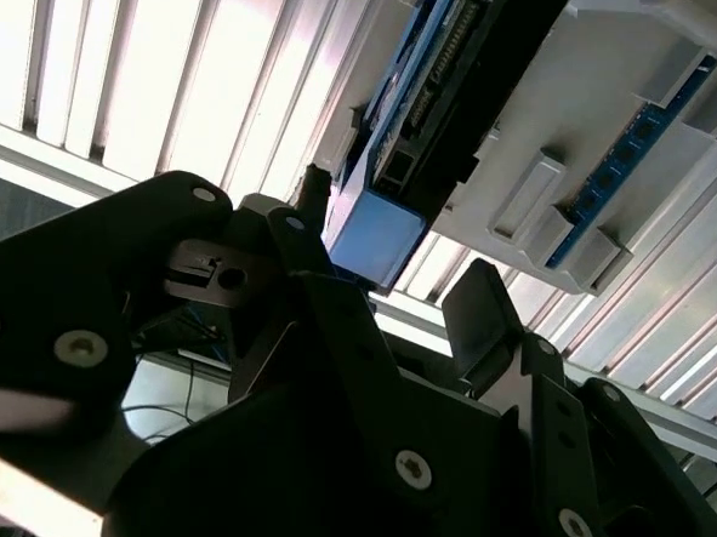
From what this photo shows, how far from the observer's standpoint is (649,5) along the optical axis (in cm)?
13.2

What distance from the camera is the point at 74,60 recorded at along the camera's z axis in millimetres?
270

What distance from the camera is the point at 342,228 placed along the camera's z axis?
146 mm

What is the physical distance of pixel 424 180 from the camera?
0.140 metres

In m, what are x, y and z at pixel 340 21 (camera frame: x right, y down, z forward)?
(-0.010, -0.133, 0.257)

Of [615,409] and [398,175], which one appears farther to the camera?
[398,175]

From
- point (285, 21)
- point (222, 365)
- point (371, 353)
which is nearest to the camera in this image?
point (371, 353)

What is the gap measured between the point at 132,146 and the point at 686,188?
0.345 m

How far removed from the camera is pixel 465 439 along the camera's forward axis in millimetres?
84

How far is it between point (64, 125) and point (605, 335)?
0.394m

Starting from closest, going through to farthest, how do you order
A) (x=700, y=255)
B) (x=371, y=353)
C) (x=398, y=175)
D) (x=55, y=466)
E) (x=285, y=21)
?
(x=55, y=466) → (x=371, y=353) → (x=398, y=175) → (x=285, y=21) → (x=700, y=255)

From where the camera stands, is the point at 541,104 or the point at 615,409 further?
the point at 541,104

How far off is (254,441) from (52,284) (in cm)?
3.8

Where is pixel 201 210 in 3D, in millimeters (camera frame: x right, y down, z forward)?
(-33, -12, 102)

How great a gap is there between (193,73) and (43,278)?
235mm

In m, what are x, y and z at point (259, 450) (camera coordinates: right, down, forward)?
(-0.014, 0.025, 0.067)

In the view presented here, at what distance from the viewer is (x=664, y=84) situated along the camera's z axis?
0.249 m

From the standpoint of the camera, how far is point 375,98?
0.262m

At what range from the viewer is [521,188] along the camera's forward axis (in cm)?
28.6

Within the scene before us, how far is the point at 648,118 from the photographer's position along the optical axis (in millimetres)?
260

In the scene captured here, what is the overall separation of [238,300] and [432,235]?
225 mm

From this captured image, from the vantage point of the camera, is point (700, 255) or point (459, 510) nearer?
point (459, 510)
